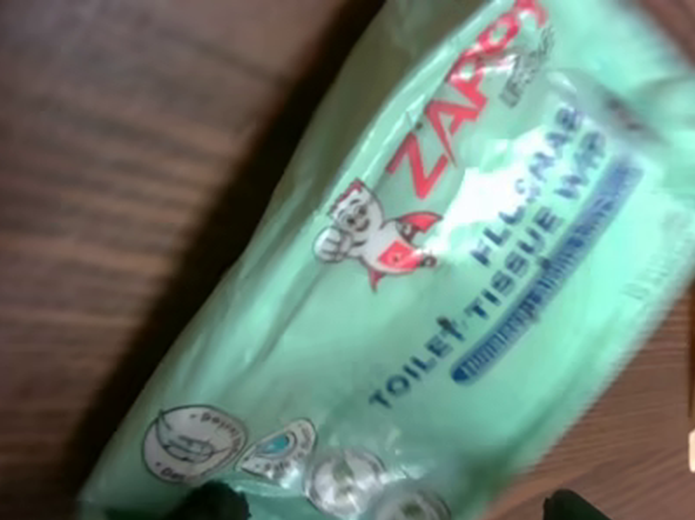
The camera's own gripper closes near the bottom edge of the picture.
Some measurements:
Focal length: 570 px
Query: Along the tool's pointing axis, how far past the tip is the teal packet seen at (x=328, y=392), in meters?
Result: About 0.014 m.
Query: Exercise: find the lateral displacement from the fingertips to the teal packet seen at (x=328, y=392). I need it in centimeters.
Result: Left: 1.1 cm.
